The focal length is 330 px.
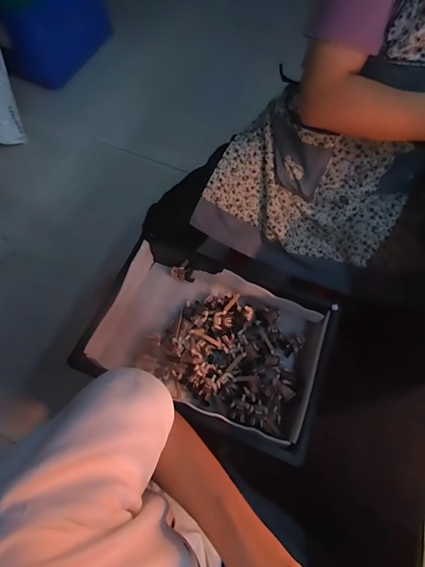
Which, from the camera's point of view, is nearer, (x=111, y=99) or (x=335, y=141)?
(x=335, y=141)

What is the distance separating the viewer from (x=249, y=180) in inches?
28.59

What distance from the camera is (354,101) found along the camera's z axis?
49.8cm

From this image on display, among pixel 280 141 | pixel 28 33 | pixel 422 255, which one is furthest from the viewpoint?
pixel 28 33

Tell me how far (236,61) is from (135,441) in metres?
2.52

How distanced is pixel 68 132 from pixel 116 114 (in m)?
0.33

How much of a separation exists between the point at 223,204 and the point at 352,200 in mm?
276

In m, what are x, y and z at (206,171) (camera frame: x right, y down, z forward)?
(-0.014, -0.256, 0.757)

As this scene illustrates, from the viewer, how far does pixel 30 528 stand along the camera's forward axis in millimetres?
138

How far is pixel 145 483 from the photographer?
0.28 metres

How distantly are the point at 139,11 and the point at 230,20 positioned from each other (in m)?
0.58

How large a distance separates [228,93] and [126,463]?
2.48 metres

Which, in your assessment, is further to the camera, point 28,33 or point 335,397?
point 28,33

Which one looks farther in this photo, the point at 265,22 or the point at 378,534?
the point at 265,22

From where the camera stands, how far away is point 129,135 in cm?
215.7

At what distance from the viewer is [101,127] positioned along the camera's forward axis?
2043 millimetres

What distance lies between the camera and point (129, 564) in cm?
18.8

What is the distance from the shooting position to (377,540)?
0.38 metres

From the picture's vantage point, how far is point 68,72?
1.82 m

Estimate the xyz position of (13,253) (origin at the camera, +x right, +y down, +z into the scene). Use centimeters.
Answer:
(-75.9, -11.3, 126.3)

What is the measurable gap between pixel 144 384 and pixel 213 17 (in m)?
2.50

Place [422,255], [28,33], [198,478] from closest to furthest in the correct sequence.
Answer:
[198,478] < [422,255] < [28,33]

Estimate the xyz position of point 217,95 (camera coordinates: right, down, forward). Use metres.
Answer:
(0.035, -1.280, 2.260)
